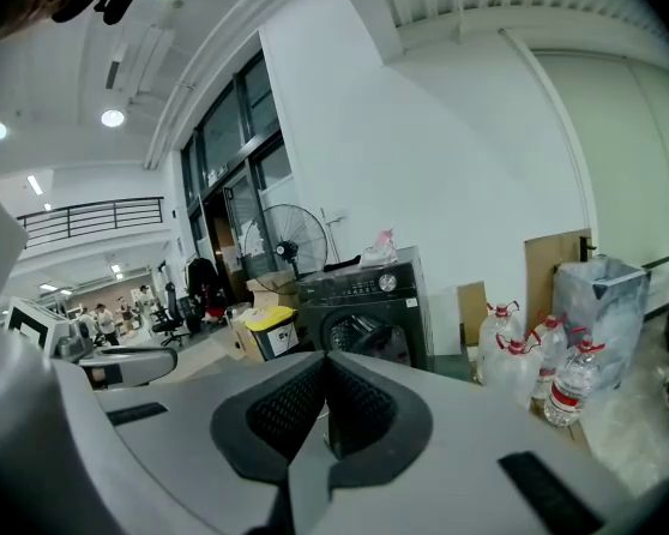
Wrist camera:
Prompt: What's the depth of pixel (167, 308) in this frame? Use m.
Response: The depth is 2.531 metres.

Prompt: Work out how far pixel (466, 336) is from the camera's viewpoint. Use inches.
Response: Roughly 46.3 inches from the viewpoint.

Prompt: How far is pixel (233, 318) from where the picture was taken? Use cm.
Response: 183.4 centimetres, roughly.

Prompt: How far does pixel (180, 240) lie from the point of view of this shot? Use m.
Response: Around 3.389 metres.

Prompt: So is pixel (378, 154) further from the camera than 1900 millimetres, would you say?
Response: no

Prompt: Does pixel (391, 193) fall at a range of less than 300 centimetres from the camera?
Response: yes

